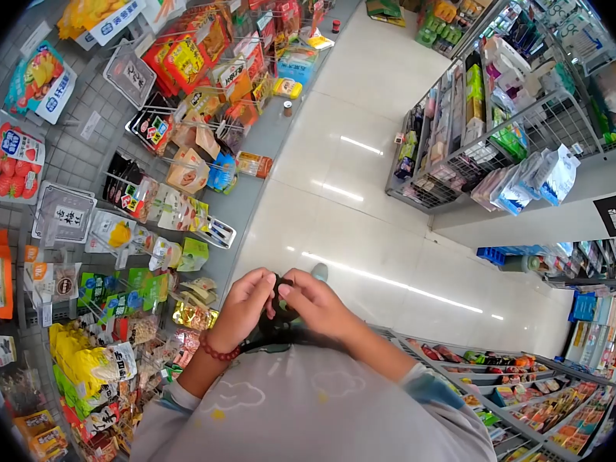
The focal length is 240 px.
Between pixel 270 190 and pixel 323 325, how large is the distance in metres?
1.25

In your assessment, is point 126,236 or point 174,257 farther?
point 174,257

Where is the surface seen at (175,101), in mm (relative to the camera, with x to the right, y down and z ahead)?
(-525, -512, 720)

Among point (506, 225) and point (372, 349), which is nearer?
point (372, 349)

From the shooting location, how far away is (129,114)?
0.53 m

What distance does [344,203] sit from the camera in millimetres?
1520

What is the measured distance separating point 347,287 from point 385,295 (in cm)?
28.5

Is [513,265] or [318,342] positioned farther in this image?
[513,265]

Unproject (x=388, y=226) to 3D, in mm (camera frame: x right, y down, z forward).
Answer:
(544, -33, 1541)

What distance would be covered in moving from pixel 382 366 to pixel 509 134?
88.5 cm

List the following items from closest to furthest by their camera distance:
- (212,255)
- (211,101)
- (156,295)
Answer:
1. (156,295)
2. (211,101)
3. (212,255)

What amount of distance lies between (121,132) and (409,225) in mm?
1680

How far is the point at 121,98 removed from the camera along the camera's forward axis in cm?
51.5

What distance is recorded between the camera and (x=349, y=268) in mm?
1545

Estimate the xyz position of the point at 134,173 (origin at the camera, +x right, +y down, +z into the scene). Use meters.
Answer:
(-0.546, -0.181, 0.578)

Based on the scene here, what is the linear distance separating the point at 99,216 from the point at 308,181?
1210 mm

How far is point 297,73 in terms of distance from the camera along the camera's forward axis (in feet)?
4.70

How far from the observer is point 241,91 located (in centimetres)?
94.9

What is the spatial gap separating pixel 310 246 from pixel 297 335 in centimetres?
113.0

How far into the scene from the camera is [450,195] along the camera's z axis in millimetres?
1239

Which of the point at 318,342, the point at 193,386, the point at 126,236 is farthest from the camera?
the point at 126,236

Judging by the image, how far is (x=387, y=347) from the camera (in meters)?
0.34

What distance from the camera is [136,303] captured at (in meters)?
0.64
